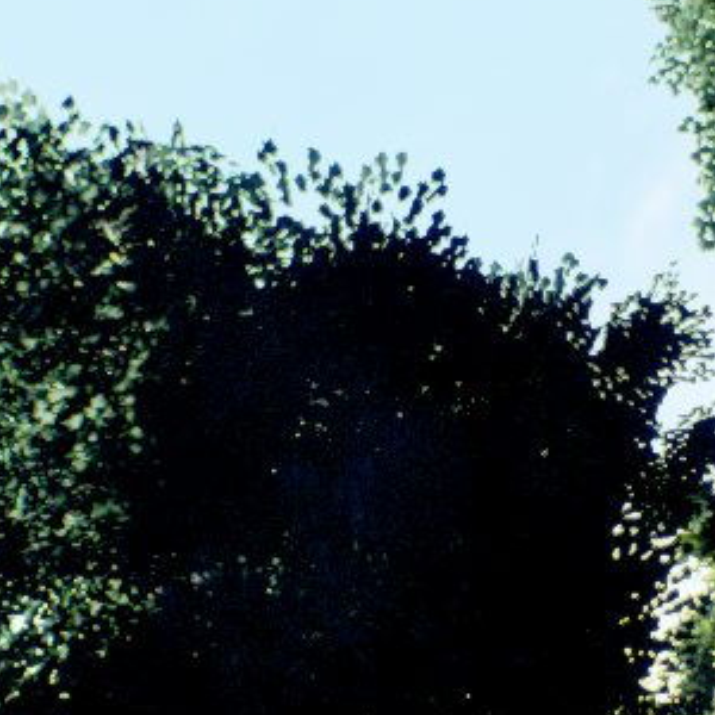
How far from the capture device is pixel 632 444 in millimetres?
22656

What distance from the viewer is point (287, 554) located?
1236cm

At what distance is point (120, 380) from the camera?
1126 cm

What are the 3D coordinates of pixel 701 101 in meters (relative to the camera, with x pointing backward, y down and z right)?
(-24.04, -8.07, 11.13)

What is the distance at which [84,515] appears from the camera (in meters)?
11.4

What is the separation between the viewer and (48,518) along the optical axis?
11.4 meters

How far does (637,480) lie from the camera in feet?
74.8

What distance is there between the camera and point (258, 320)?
12.2 metres

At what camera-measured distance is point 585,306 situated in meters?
20.5

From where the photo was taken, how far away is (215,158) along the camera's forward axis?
19829mm
